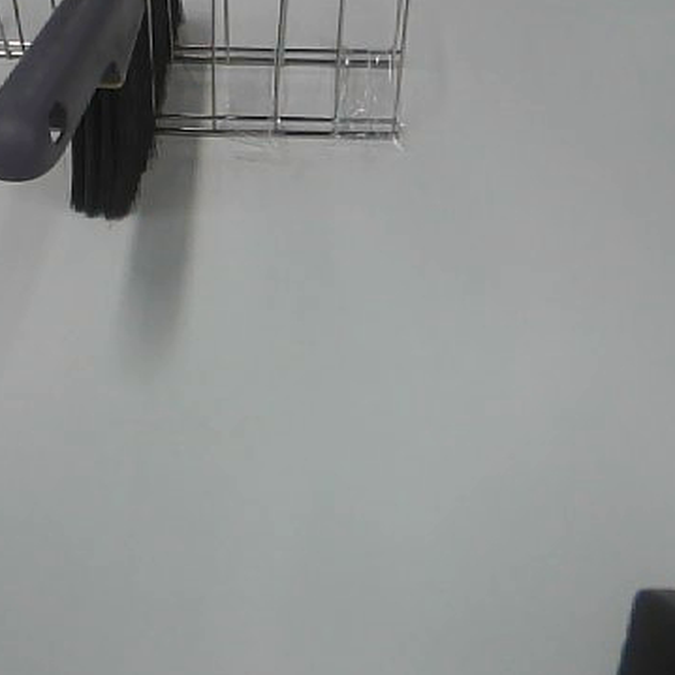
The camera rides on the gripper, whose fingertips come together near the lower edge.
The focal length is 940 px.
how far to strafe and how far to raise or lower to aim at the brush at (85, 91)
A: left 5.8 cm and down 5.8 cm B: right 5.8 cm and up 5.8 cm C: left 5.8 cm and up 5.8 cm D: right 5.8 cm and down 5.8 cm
C
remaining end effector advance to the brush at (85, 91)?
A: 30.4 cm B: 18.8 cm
A
